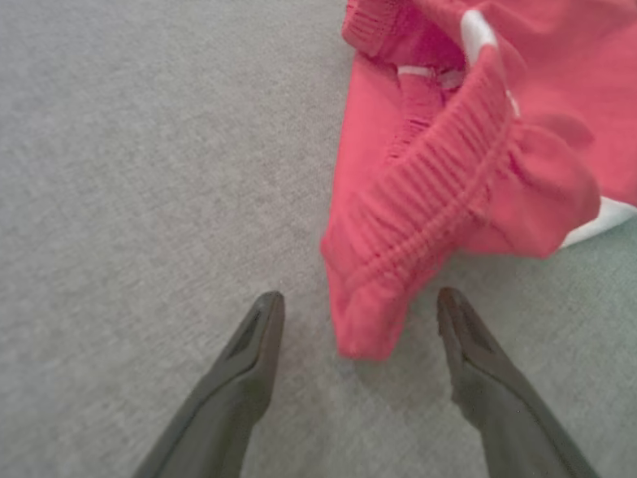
<question>Depth of the spot at pixel (218,262) from the viewer? In mm, please. Roughly is fine.</question>
<answer>Roughly 114 mm.</answer>
<question>What's the depth of the spot at pixel (522,389) in this frame? In mm, please. Roughly is fine.</question>
<answer>It's 68 mm away.</answer>
<question>Taking 30 mm as the threshold, is the spot at pixel (224,435) beyond it from the camera?</question>
<answer>Yep</answer>
<question>How far off is the spot at pixel (380,464) from whoever took this picture? In mm, please. Roughly is fine.</question>
<answer>92 mm, roughly.</answer>
<question>Give an estimate of the distance between the spot at pixel (253,413) and the spot at pixel (224,435). In mm, please. Roughly is fine.</question>
<answer>Somewhere around 12 mm.</answer>
<question>What distance separates the spot at pixel (349,254) from the camera? In mm, please. Roughly is fine.</question>
<answer>About 92 mm from the camera.</answer>
